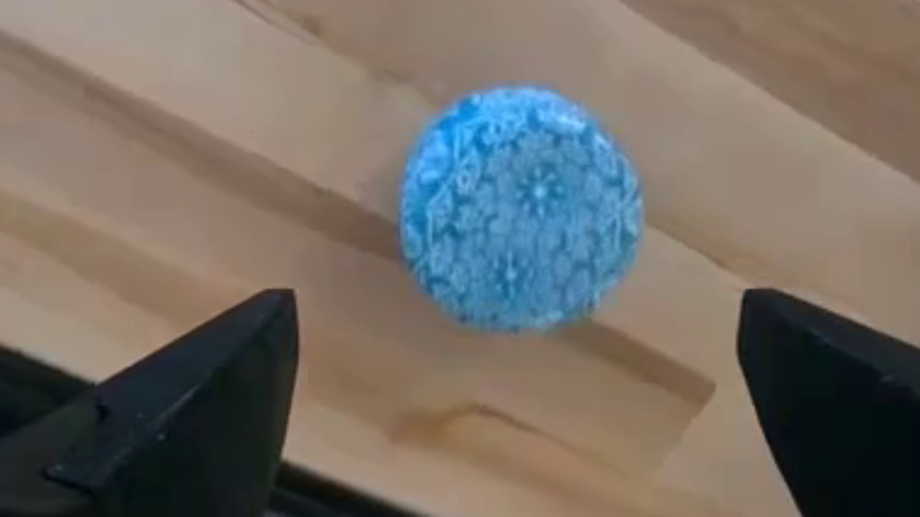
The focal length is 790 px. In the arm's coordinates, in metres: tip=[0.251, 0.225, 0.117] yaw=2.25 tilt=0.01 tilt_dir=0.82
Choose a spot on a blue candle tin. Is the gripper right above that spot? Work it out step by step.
Blue candle tin: at (520, 207)
Spot straight below the gripper: (500, 117)
Gap right in the image ~ 0.005 m
Gap up in the image ~ -0.022 m
Image right, in the arm's axes = (cos(yaw), sin(yaw)) = (cos(2.25), sin(2.25)) = (-0.628, 0.778)
Image up, in the arm's axes = (-sin(yaw), cos(yaw)) = (-0.778, -0.628)
Move = gap right * image right + gap up * image up = 0.005 * (-0.628, 0.778) + (-0.022) * (-0.778, -0.628) = (0.014, 0.018) m
New position = tip + move = (0.251, 0.225) + (0.014, 0.018) = (0.265, 0.243) m
Length of the move = sqrt(0.014**2 + 0.018**2) = 0.023 m
Lined up (within 0.02 m)? 0.023 >= 0.02, so no
